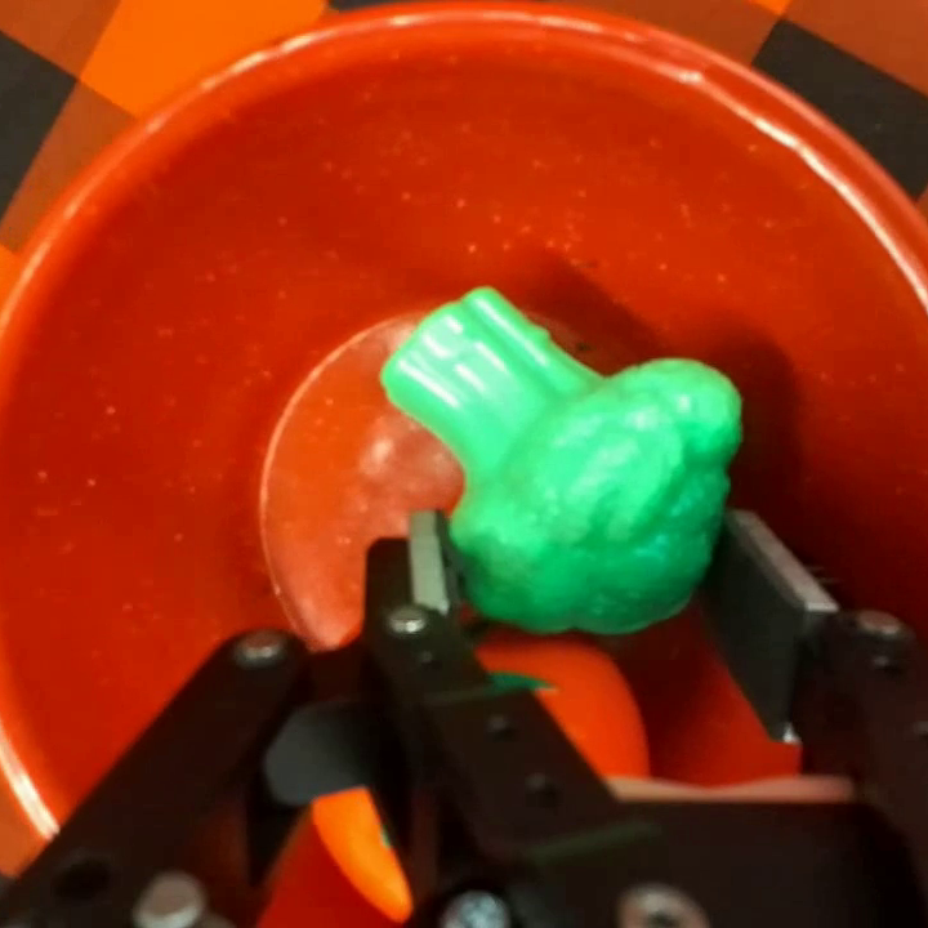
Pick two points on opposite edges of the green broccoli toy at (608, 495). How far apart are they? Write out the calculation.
True size ~ 5.1 cm
Edge pixels: (433, 433), (716, 533)
Apparent size = sqrt((716 - 433)**2 + (533 - 433)**2) = 300 px
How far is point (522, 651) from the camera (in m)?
0.158
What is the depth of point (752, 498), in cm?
17.4
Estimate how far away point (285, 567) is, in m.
0.201
